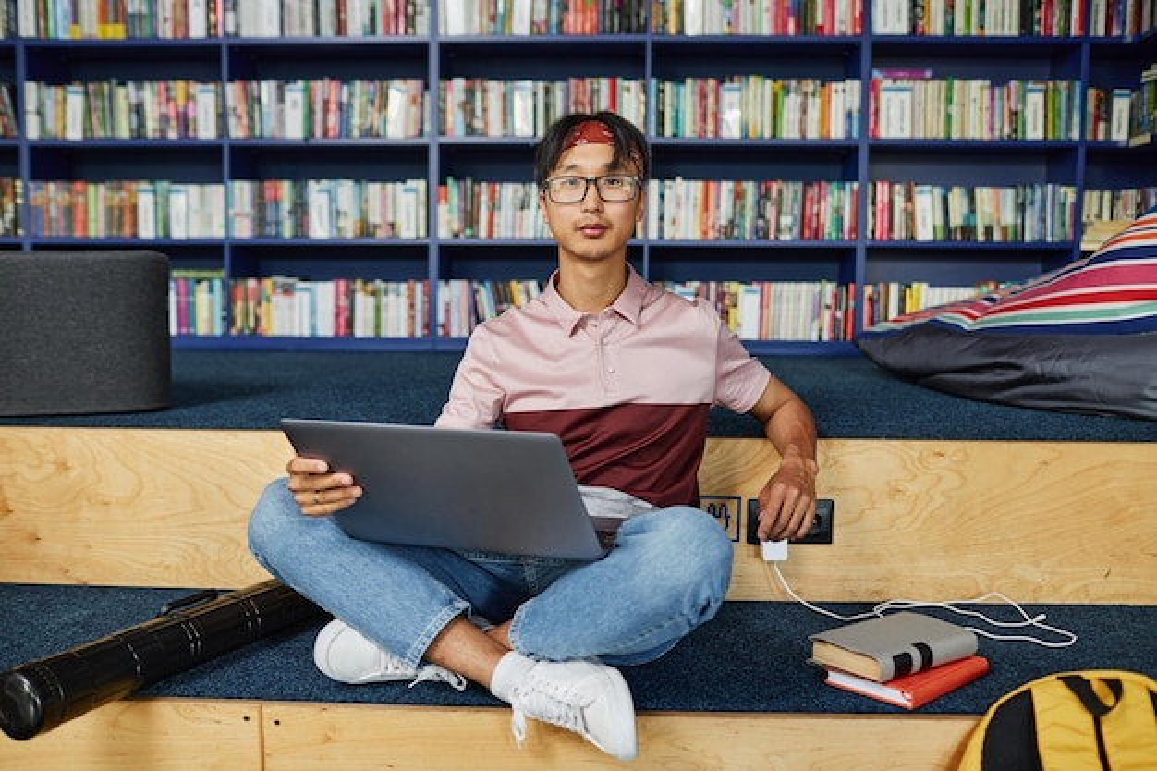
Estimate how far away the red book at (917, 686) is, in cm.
137.9
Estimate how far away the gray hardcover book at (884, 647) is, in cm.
142.4
